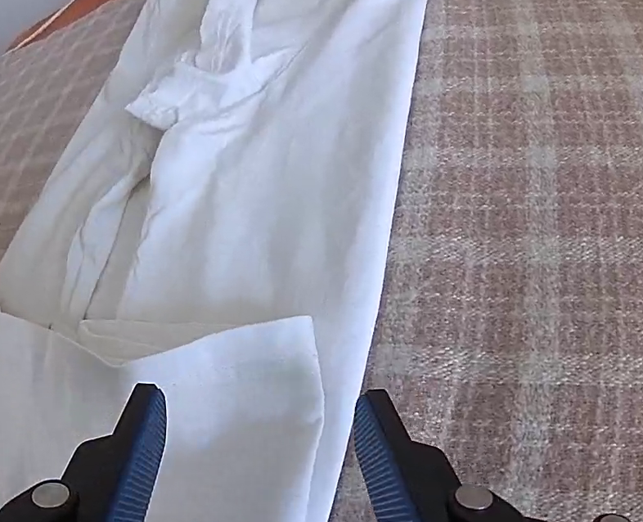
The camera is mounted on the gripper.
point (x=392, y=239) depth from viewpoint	7.4 in
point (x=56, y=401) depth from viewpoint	6.9 in
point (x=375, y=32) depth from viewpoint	9.1 in
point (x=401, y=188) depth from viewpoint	7.8 in
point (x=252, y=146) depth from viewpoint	8.9 in
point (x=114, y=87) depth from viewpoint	12.2 in
